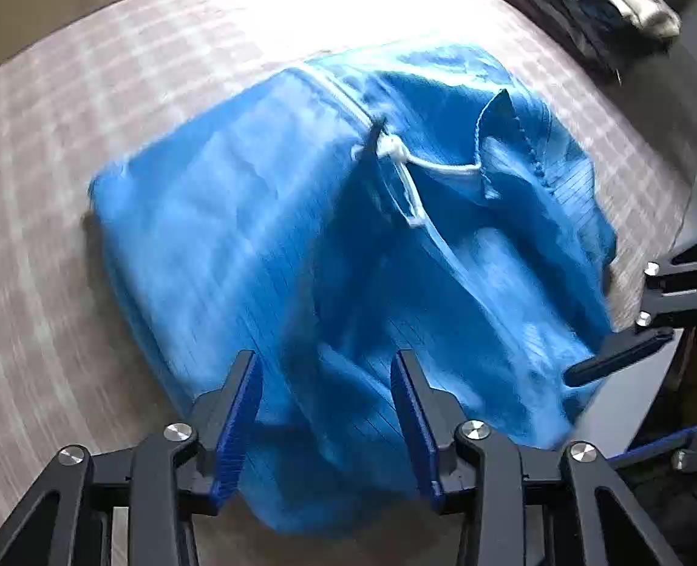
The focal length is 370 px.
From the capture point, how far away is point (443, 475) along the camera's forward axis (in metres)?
0.070

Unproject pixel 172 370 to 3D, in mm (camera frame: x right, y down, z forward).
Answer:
(-67, 34, 130)

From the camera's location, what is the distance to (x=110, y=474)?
0.211 ft

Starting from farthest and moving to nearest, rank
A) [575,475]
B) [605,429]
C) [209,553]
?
[605,429]
[209,553]
[575,475]

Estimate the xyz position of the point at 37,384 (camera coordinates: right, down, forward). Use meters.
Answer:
(-0.165, 0.059, 0.145)

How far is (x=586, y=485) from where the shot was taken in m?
0.058

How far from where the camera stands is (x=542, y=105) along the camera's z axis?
0.204m

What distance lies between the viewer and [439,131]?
0.623 ft

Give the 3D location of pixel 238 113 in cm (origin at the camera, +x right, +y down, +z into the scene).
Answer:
(-5.5, -8.5, 17.0)

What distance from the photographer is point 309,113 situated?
174 millimetres

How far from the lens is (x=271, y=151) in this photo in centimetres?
16.6

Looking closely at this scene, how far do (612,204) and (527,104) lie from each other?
141 mm

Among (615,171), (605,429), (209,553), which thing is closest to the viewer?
(209,553)

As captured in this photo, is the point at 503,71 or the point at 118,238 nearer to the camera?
the point at 118,238

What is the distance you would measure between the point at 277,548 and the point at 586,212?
0.255 meters

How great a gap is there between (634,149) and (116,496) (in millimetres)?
478

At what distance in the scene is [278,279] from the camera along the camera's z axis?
144 millimetres

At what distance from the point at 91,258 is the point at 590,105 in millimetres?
456

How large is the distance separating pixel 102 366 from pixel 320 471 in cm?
11.9

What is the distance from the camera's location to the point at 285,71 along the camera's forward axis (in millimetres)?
184

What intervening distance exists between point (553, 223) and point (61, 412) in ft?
0.916

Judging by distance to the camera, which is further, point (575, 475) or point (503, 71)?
point (503, 71)

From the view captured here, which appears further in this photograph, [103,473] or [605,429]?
[605,429]
